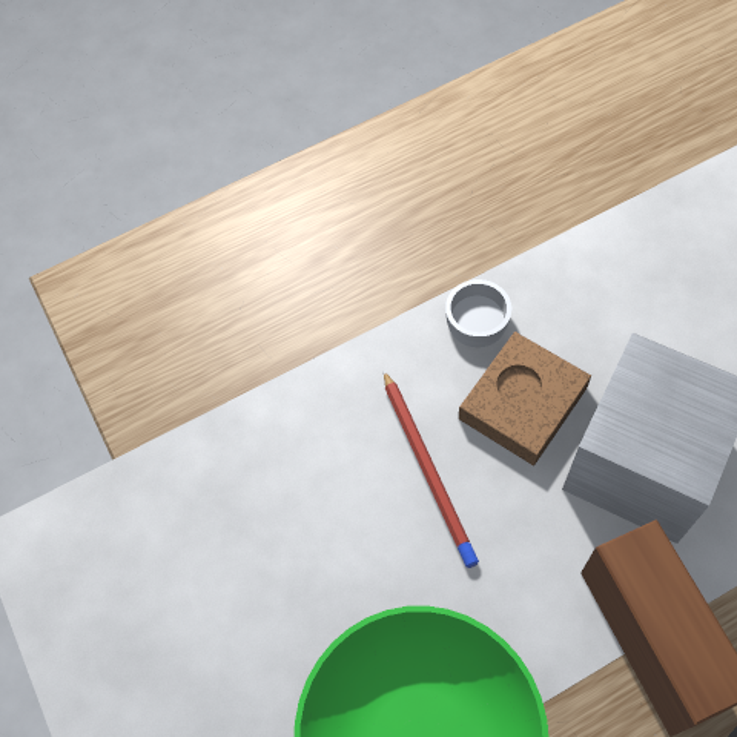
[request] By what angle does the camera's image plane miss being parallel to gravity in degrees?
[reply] 63°
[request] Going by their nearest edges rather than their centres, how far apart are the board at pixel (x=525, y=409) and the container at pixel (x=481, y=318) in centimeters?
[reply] 0.7 cm
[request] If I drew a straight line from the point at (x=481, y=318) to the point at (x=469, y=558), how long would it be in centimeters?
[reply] 15.4 cm
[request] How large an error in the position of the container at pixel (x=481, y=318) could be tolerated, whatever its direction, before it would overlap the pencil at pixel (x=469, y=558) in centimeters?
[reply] 4.8 cm
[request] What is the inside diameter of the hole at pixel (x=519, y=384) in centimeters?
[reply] 2.7 cm
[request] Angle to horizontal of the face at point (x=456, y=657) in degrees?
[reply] 39°
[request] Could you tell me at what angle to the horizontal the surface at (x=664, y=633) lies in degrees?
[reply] 0°
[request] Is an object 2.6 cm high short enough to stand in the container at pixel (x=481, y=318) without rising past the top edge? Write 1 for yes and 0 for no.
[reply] 0
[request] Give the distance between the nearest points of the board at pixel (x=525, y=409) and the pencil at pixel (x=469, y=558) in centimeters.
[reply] 2.5 cm
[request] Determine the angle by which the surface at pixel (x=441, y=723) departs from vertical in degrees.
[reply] 90°
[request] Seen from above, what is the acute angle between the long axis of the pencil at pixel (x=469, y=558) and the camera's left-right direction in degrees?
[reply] 68°
